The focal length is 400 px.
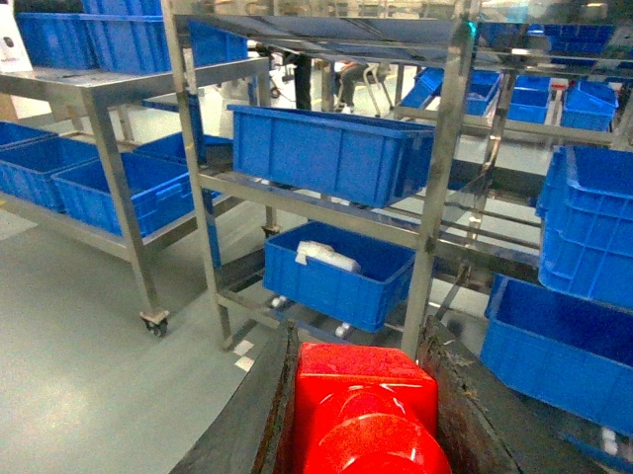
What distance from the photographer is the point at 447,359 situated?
7.9 centimetres

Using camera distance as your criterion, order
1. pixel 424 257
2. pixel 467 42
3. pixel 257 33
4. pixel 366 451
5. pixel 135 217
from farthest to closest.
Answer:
1. pixel 135 217
2. pixel 257 33
3. pixel 424 257
4. pixel 467 42
5. pixel 366 451

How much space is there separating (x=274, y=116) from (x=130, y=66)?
0.71m

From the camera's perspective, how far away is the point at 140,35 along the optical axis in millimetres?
1240

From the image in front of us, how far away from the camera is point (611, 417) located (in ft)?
2.97

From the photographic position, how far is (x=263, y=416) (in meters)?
0.07

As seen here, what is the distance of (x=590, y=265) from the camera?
1.868 feet

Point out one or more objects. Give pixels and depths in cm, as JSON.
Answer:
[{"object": "shelf", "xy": [440, 178], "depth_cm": 74.2}, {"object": "red block", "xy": [365, 409], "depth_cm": 7.5}]

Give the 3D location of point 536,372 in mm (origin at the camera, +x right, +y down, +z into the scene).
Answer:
(518, 305, 955)

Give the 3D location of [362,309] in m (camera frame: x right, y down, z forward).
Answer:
(0.116, 0.182, 1.149)

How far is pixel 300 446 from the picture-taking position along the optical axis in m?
0.08

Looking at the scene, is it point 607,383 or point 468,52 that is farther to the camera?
point 607,383

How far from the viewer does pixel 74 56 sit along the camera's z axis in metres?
1.41

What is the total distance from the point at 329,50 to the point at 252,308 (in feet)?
2.73

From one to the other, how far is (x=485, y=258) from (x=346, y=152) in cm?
37.4

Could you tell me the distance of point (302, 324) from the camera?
1184 millimetres

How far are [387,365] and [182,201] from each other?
1497 millimetres

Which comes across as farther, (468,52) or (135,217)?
(135,217)
